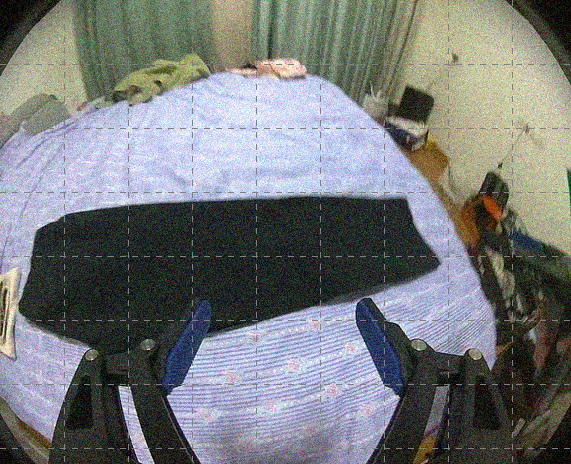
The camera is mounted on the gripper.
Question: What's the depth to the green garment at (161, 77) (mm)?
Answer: 749

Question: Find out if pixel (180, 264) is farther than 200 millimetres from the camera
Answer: yes

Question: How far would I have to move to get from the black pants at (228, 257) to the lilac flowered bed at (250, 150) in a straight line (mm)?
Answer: 294

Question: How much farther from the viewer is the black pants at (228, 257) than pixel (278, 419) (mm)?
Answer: 117

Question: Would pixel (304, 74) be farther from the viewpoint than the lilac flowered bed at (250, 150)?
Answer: yes

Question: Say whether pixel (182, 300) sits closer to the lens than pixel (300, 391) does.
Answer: no

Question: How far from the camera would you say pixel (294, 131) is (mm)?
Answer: 567

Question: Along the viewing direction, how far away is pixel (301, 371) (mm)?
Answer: 256

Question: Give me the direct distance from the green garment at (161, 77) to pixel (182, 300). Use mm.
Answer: 1143

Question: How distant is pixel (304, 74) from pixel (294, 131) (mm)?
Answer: 756

